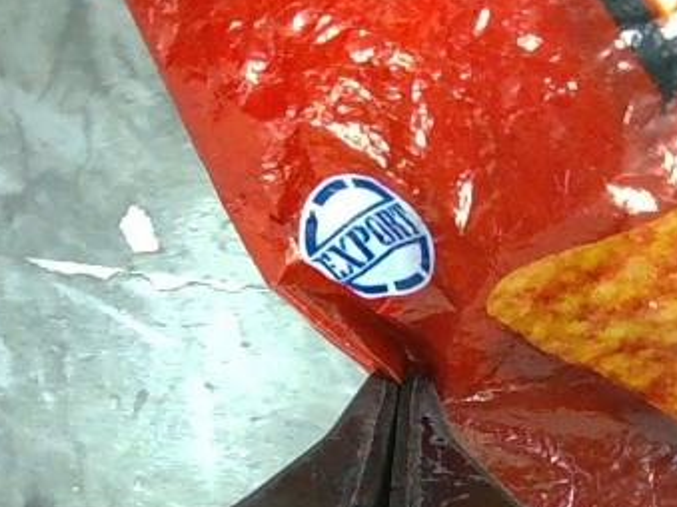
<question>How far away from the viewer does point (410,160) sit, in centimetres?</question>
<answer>The depth is 13.3 cm.</answer>
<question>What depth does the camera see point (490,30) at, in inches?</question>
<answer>The depth is 5.0 in.</answer>
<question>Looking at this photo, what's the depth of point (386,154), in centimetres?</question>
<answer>Approximately 13.3 cm.</answer>
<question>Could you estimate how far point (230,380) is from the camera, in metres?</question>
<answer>Somewhere near 0.160 m.</answer>
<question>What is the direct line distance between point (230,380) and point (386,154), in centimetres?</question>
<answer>Around 5.8 cm, point to point.</answer>
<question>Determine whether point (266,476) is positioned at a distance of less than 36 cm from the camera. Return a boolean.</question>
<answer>true</answer>
